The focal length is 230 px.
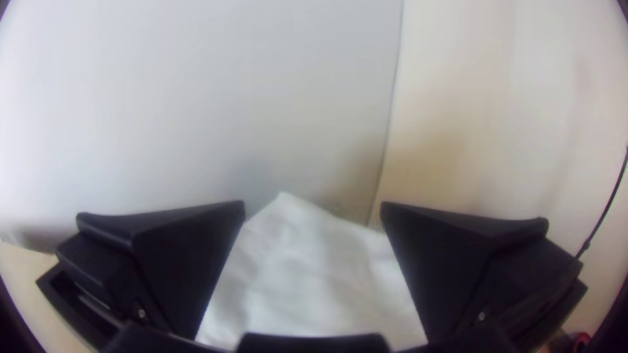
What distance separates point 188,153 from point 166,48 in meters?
0.205

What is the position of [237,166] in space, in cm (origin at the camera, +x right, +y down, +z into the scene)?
(-16.3, 3.5, 45.3)

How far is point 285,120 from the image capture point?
462 millimetres

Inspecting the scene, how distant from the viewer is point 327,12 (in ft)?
1.293

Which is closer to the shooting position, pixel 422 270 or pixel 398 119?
pixel 422 270

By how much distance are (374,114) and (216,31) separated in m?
0.427

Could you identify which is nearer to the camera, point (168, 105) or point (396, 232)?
point (396, 232)

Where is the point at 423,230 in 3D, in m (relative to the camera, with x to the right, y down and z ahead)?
(0.038, 0.029, 0.069)

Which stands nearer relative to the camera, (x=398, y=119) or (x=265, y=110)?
(x=265, y=110)

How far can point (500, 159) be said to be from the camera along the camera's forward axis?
38.2 centimetres

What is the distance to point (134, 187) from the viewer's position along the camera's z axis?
1.172 ft

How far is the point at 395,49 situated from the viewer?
1.681 feet

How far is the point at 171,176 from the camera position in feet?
1.280

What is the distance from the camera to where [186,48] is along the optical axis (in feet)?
1.023

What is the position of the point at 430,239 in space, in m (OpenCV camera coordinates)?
(0.040, 0.031, 0.066)

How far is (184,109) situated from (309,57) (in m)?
0.260

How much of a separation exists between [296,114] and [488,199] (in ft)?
1.628

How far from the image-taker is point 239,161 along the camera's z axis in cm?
45.2

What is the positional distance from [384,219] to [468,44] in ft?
1.764

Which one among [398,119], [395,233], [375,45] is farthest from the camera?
[398,119]

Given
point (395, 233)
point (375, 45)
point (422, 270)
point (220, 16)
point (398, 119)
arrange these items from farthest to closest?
point (398, 119) > point (375, 45) > point (220, 16) > point (395, 233) > point (422, 270)

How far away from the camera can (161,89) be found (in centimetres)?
31.9

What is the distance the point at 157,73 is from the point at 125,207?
0.309 meters
